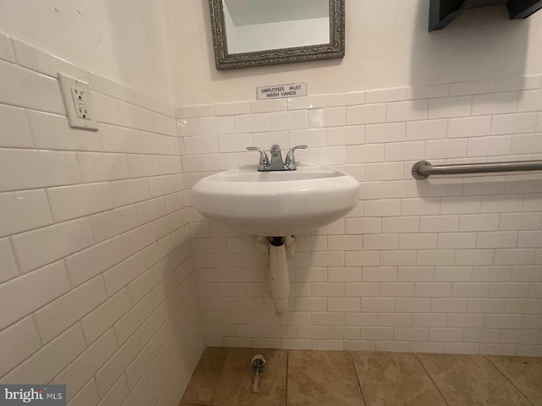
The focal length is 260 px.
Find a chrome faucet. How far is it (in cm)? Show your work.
Pixel: (276, 158)
Edges: (248, 150), (307, 145)
Size in pixels = √((307 − 248)² + (150 − 145)²) = 59 px
Physical size ≈ 20.7 cm
Depth = focal length × physical size ÷ size in pixels = 260 × 20.7 ÷ 59 = 91.2 cm
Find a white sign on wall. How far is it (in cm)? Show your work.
Pixel: (281, 91)
Edges: (256, 94), (306, 89)
Size in pixels = √((306 − 256)² + (94 − 89)²) = 50 px
Physical size ≈ 18.2 cm
Depth = focal length × physical size ÷ size in pixels = 260 × 18.2 ÷ 50 = 94.6 cm
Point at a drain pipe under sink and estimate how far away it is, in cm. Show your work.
Pixel: (279, 269)
Edges: (276, 237), (281, 315)
Size in pixels = √((281 − 276)² + (315 − 237)²) = 78 px
Physical size ≈ 27.1 cm
Depth = focal length × physical size ÷ size in pixels = 260 × 27.1 ÷ 78 = 90.3 cm
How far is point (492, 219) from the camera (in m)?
0.919
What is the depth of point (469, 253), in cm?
94.9
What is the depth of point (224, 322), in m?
1.110
